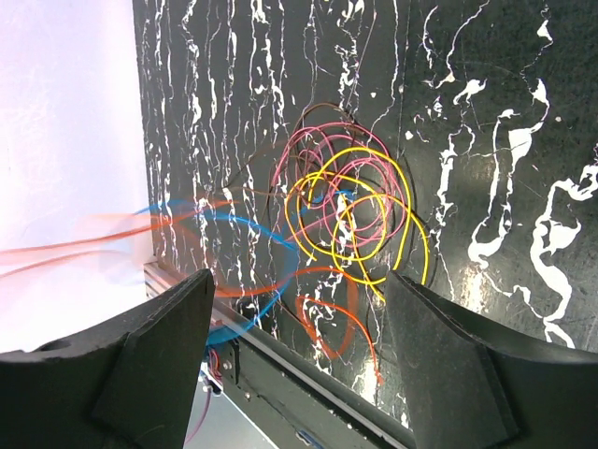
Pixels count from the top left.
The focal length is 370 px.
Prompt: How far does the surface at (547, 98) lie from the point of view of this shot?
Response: 21.2 centimeters

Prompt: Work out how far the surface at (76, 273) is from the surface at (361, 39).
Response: 73.0 centimeters

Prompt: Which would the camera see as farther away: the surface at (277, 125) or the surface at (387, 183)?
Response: the surface at (277, 125)

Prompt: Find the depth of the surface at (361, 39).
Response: 30.3 centimeters

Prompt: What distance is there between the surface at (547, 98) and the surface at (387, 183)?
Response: 12.4 centimeters

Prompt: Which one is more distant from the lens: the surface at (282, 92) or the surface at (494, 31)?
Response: the surface at (282, 92)

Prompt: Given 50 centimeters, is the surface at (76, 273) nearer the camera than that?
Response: no

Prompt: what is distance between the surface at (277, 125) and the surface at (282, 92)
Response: 3.6 centimeters

